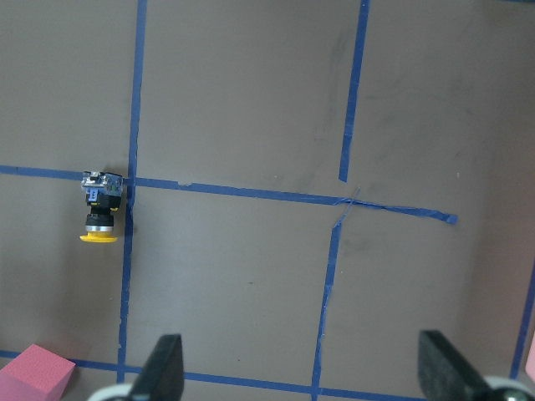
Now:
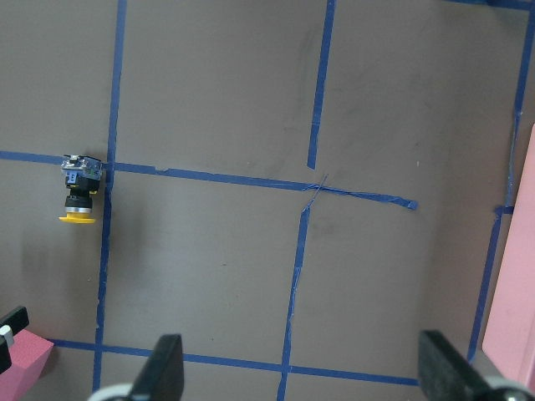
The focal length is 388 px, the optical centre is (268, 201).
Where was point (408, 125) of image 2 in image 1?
[447, 134]
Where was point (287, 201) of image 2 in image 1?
[318, 216]
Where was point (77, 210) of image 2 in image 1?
[98, 228]
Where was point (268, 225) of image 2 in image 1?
[297, 242]
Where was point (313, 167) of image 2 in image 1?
[344, 180]
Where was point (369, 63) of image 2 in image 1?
[405, 68]
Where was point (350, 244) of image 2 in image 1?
[385, 261]
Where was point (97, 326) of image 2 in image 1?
[119, 346]
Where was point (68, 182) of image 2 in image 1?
[88, 200]
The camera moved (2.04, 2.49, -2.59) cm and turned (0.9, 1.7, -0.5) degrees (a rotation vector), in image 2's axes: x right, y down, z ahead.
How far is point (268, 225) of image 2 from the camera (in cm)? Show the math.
Match in image 1: (297, 242)
Lens distortion: small
Without the rotation = (297, 242) rotated by (-0.9, -1.7, 0.5) degrees = (285, 248)
Shift in y = 248 − 225 = 23 px
Pixels from centre = 248 − 201 = 47 px
Depth = (focal length × move down − pixels from centre × move ahead) / shift = (388 × 2.49 − 47 × (-2.59)) / 23 = (966.12 − (-121.73)) / 23 = 1087.85 / 23 = 47.3 cm
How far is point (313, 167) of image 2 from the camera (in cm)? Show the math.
Match in image 1: (344, 180)
Lens distortion: small
Without the rotation = (344, 180) rotated by (-0.9, -1.7, 0.5) degrees = (332, 187)
Shift in y = 187 − 167 = 20 px
Pixels from centre = 187 − 201 = -14 px
Depth = (focal length × move down − pixels from centre × move ahead) / shift = (388 × 2.49 − (-14) × (-2.59)) / 20 = (966.12 − 36.26) / 20 = 929.86 / 20 = 46.5 cm
